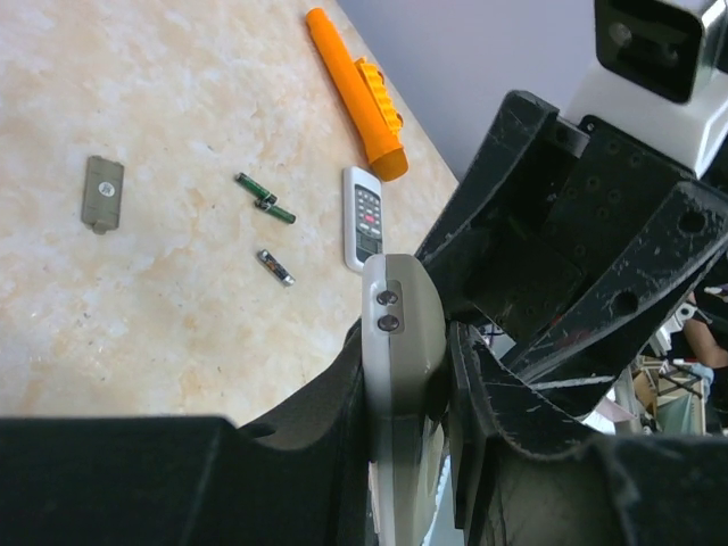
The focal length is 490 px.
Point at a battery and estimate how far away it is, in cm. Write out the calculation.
Location: (267, 261)
Endpoints: (259, 252), (291, 284)
Span in pixels = sqrt((291 - 259)^2 + (284 - 252)^2) = 45 px
Actual span ≈ 4.3 cm
Depth = focal length * actual span / span in pixels = 490 * 4.3 / 45 = 46.8 cm
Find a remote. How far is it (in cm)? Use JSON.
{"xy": [362, 184], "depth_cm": 59.8}
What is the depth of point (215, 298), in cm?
41.5
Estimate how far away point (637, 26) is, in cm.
16.3
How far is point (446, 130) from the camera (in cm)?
85.2
